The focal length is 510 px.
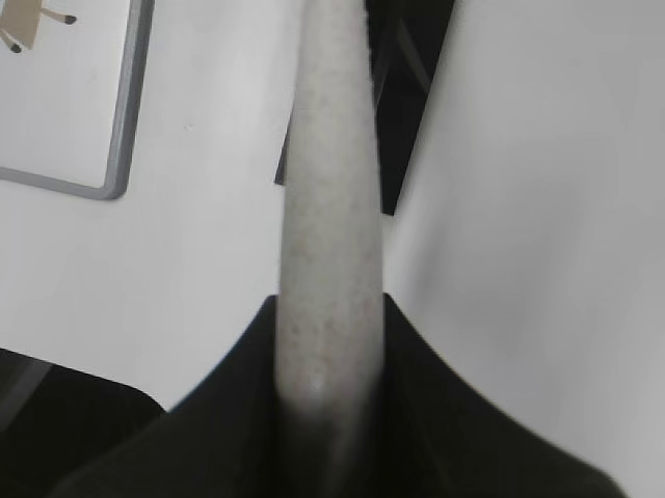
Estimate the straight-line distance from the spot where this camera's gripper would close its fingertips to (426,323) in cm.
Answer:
23.4

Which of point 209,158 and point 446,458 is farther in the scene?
point 209,158

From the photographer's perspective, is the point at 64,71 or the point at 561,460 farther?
the point at 64,71

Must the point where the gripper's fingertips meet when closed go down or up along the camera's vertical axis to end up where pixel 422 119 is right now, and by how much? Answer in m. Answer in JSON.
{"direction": "up", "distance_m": 0.094}

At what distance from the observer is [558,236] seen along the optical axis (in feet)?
1.078

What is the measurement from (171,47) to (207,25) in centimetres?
2.6

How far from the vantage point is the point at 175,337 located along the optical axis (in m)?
0.350

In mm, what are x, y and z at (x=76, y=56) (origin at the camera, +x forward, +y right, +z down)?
(313, -157, -106)

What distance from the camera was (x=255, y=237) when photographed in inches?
13.25

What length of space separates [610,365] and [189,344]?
0.284 meters

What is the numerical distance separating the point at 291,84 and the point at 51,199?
0.174 m

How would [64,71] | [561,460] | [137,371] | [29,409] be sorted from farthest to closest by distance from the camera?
1. [29,409]
2. [137,371]
3. [64,71]
4. [561,460]

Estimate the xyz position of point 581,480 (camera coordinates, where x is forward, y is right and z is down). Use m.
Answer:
(0.056, 0.027, 0.027)

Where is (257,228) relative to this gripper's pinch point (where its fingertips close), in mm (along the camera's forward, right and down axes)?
(214, -50, -26)

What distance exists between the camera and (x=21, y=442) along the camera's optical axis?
1.448 ft

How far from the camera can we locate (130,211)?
1.102ft

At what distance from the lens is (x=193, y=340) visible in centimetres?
35.0

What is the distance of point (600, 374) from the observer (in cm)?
34.5

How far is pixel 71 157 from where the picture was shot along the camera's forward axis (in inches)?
12.83

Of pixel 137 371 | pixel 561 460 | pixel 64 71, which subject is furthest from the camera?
pixel 137 371

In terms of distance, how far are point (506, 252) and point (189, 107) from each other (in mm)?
223

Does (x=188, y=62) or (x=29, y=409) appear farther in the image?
(x=29, y=409)

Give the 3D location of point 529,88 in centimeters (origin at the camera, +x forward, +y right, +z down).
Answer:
(31.2, 11.8, -8.6)

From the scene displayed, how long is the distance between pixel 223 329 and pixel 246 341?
265mm

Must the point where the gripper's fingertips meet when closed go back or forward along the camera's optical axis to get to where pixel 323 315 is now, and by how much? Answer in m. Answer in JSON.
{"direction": "back", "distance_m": 0.038}

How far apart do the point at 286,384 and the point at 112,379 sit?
0.320 m

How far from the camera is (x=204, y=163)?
1.078 ft
